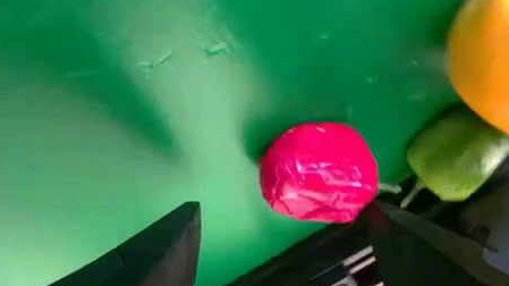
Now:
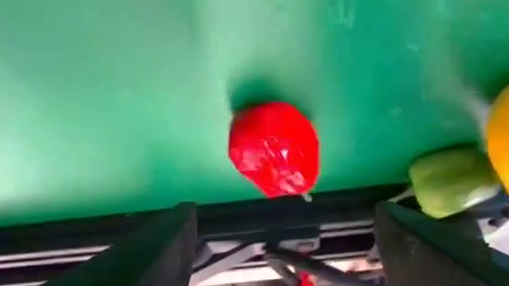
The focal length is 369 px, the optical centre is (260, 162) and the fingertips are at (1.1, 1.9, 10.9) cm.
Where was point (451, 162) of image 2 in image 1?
[446, 134]
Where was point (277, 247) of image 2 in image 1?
out of view
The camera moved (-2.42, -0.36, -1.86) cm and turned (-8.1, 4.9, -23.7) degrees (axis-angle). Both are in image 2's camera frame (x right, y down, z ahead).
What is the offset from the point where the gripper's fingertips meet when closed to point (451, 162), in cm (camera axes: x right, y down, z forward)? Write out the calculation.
Match in image 1: (446, 134)
Lens distortion: small
Without the rotation = (446, 134) rotated by (8.1, -4.9, 23.7) degrees = (416, 153)
Parallax in x = 416 - 451 = -35 px
Pixels from centre = 416 - 260 = 156 px
Depth = (focal length · move right - pixels from centre · move ahead) / parallax = (369 · (-2.42) - 156 · (-1.86)) / (-35) = (-892.98 - (-290.16)) / (-35) = -602.82 / (-35) = 17.2 cm
Right of the camera = (x - centre x) · depth / focal length = (451 - 260) · 17.2 / 369 = 8.9 cm
Down from the camera = (y - centre y) · depth / focal length = (162 - 162) · 17.2 / 369 = 0.0 cm
Offset = (right, down, depth) - fingertips = (8.9, 0.0, 17.2) - (1.1, 1.9, 10.9) = (7.8, -1.9, 6.3) cm
Is that point where the fingertips would close? no
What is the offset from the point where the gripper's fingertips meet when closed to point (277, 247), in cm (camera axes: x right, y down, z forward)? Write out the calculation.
Match in image 1: out of view, so can't triangulate
Depth ≈ 19.3 cm
Right of the camera = (x - centre x) · depth / focal length = (277 - 260) · 19.3 / 369 = 0.9 cm
Down from the camera = (y - centre y) · depth / focal length = (247 - 162) · 19.3 / 369 = 4.4 cm
Offset = (right, down, depth) - fingertips = (0.9, 4.4, 19.3) - (1.1, 1.9, 10.9) = (-0.2, 2.5, 8.4) cm
Is that point where the fingertips would close? no
